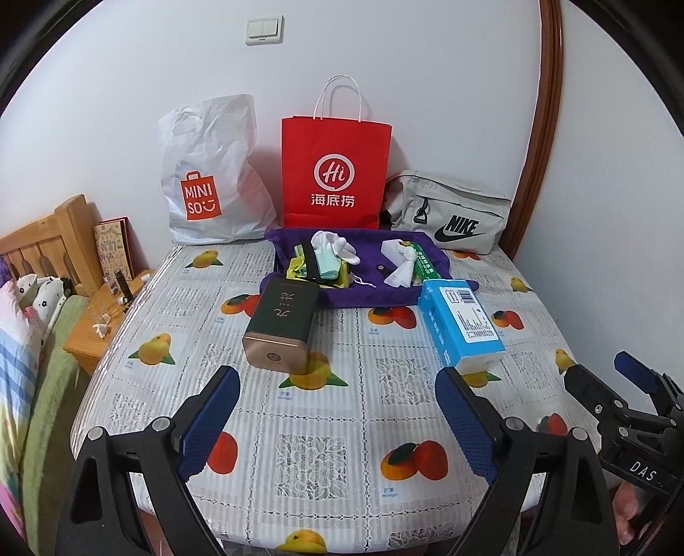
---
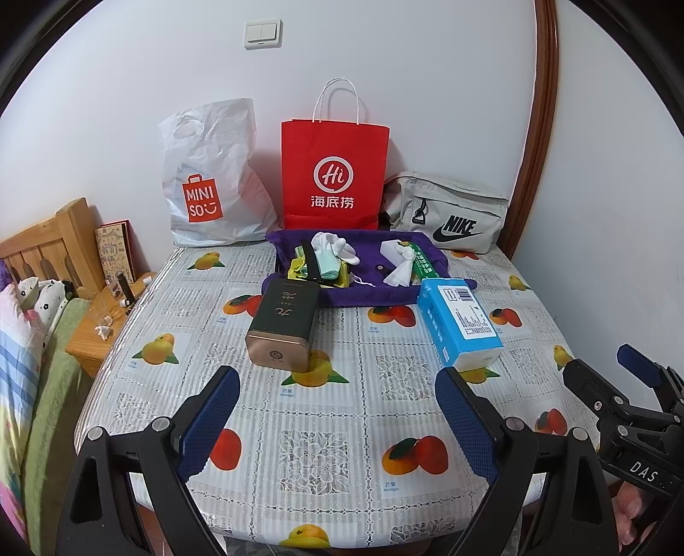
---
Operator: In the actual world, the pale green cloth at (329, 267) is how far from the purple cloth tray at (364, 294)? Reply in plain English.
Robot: About 7.4 cm.
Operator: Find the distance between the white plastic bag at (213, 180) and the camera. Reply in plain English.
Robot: It's about 43.0 cm away.
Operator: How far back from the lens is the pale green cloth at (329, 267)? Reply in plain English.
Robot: Somewhere near 43.8 cm.
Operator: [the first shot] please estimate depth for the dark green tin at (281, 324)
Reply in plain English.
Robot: Roughly 31.5 cm.
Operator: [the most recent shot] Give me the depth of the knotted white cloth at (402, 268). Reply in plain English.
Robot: Around 49.1 cm.
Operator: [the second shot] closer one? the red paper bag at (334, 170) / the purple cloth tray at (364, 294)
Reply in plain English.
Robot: It's the purple cloth tray.
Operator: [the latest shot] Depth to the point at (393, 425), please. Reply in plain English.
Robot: The point at (393, 425) sits about 29.3 cm away.
